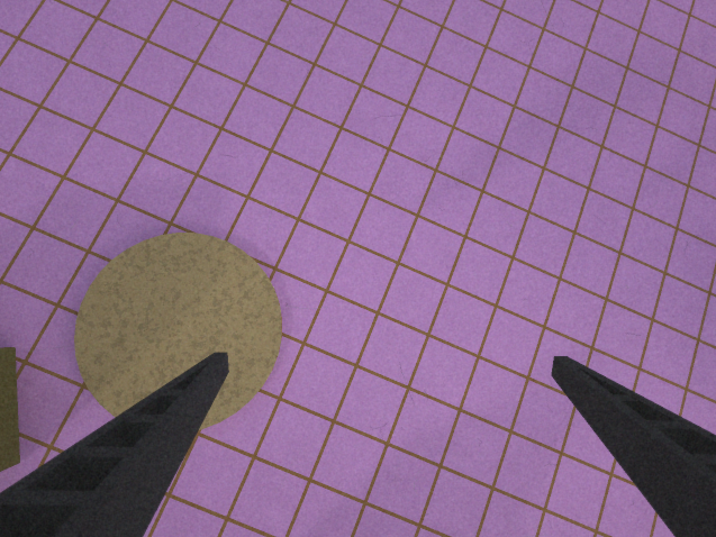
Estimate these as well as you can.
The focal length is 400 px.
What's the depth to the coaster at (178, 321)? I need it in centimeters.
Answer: About 18.6 cm.
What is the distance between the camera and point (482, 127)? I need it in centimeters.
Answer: About 22.4 cm.
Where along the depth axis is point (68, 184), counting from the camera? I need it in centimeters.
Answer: About 19.4 cm.
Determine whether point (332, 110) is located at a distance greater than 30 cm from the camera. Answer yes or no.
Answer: No.
